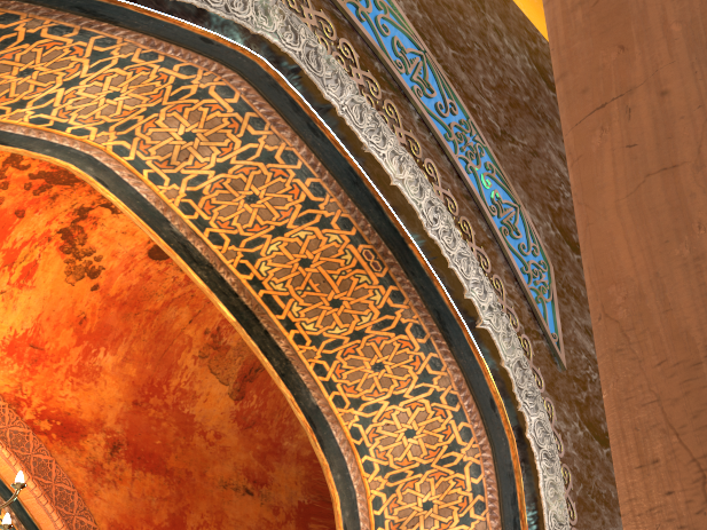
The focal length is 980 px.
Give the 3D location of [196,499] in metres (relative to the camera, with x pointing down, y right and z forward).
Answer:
(1.71, -1.09, 7.42)

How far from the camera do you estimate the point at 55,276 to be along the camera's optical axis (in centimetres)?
674

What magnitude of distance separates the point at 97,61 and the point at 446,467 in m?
2.41

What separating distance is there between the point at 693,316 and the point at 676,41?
1.05ft

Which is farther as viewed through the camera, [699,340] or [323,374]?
[323,374]

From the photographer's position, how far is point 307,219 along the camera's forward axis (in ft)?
15.5

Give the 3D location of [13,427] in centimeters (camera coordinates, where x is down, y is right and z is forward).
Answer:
(101, -200, 655)

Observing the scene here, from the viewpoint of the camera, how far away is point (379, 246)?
4701 millimetres

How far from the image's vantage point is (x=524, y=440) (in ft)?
15.7

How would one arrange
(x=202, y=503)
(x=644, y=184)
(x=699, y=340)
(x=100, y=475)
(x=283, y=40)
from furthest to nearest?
(x=202, y=503), (x=100, y=475), (x=283, y=40), (x=644, y=184), (x=699, y=340)

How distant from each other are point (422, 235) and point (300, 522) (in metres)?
4.18

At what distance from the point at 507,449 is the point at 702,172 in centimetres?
394

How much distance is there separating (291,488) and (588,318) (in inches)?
129

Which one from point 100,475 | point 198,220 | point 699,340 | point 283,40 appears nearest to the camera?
point 699,340

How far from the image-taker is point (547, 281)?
5.65 metres

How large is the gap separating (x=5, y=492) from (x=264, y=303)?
2441mm

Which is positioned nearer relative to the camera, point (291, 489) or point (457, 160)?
point (457, 160)

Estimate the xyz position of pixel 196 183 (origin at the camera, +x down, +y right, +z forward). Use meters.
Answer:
(-0.36, -0.68, 4.76)

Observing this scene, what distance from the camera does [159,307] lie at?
23.7 feet

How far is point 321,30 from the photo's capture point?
466 centimetres

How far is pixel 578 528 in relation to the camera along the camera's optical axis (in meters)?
4.91

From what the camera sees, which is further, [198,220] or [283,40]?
[198,220]

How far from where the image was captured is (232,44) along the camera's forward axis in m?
4.09
